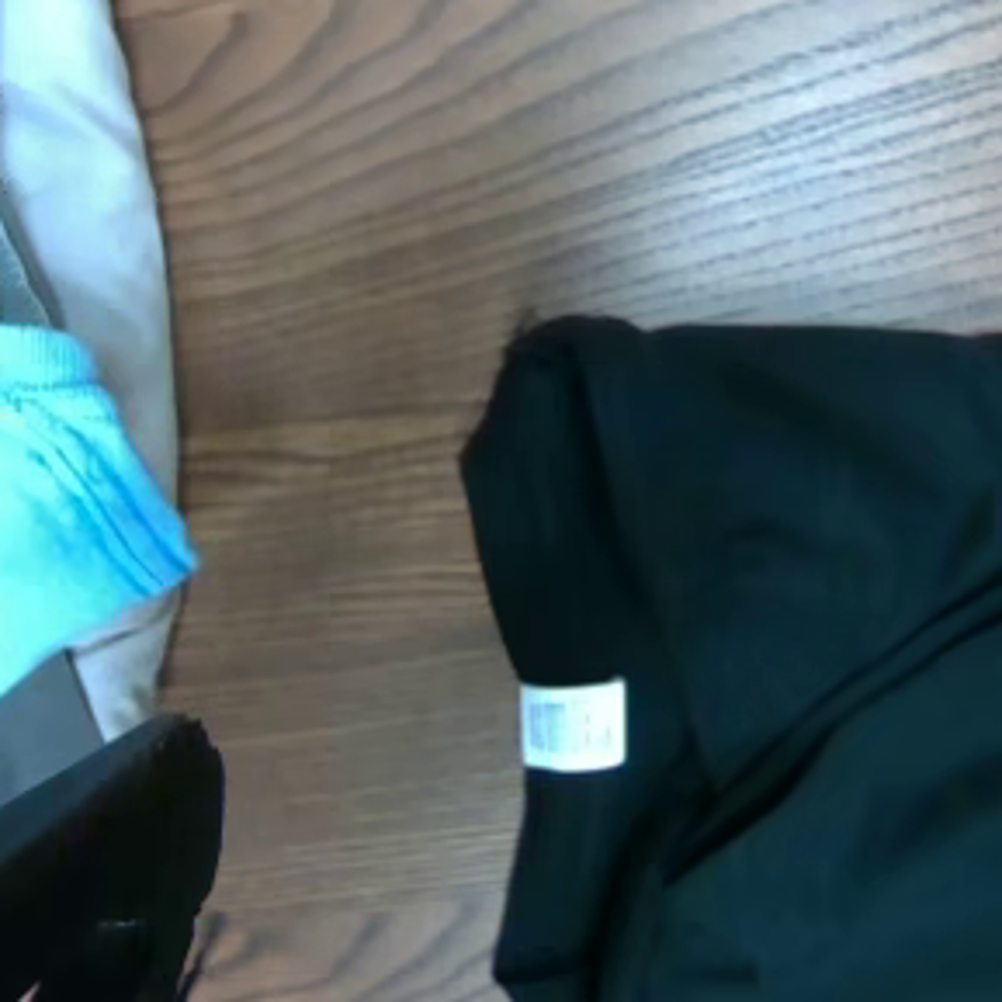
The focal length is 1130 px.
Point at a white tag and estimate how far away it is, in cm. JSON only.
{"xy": [573, 719], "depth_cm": 34.2}
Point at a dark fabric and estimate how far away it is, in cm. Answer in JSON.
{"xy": [934, 563], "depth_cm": 34.1}
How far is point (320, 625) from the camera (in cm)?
35.1
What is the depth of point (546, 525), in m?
0.34
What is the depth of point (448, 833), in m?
0.36
